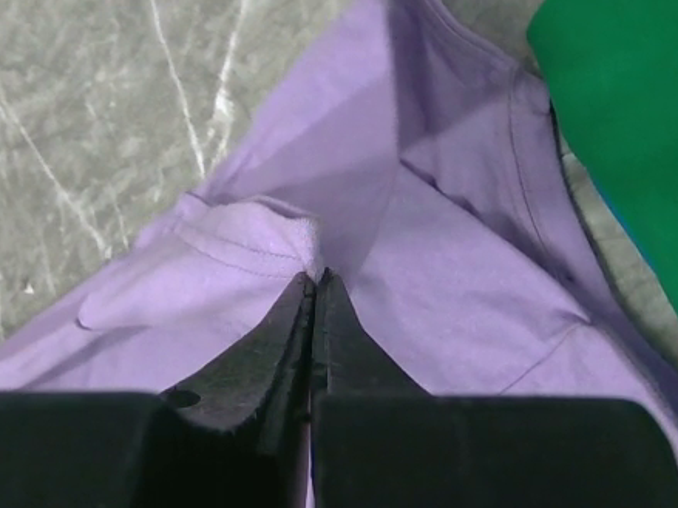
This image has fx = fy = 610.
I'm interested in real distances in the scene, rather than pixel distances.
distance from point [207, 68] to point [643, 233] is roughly 9.4 inches
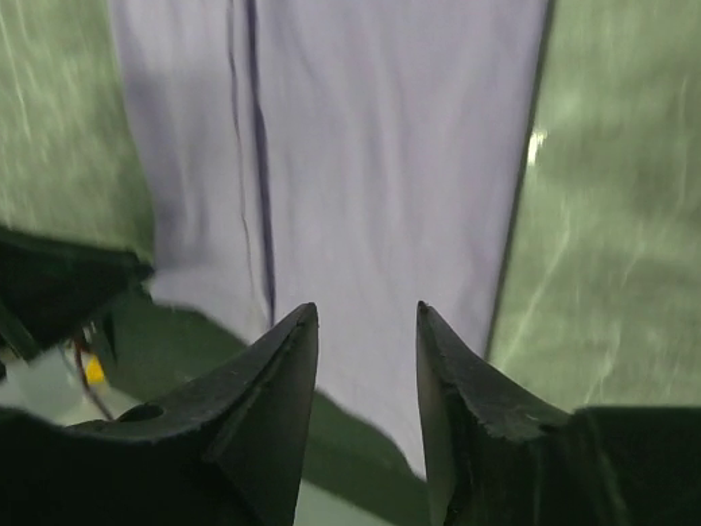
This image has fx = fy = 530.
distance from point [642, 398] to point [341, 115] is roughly 6.7 inches
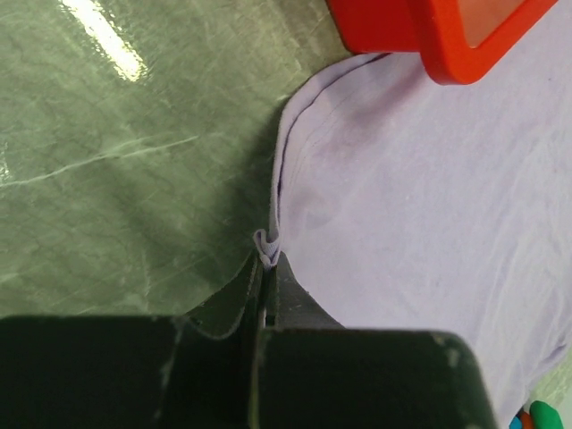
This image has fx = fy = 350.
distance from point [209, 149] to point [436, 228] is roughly 8.4 inches
